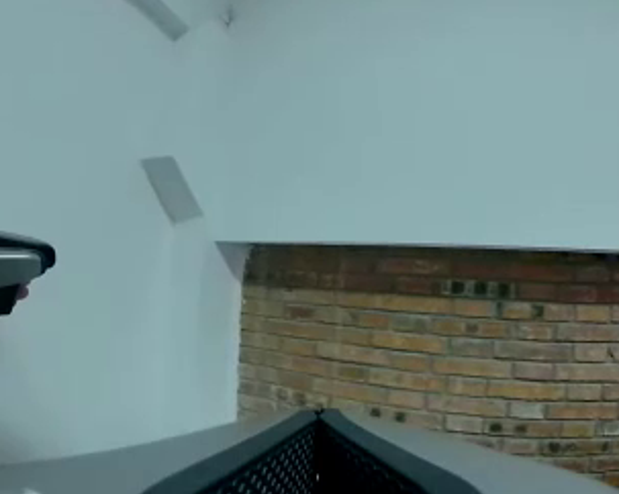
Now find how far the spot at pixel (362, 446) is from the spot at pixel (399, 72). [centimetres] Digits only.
95.9

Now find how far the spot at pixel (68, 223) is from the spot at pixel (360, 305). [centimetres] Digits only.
88.1

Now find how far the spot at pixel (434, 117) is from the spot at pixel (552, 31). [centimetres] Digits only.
47.9

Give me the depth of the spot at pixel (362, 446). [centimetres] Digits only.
8.2

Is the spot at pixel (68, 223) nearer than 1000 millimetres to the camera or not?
Yes.

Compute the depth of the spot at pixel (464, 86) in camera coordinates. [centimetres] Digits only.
73.8

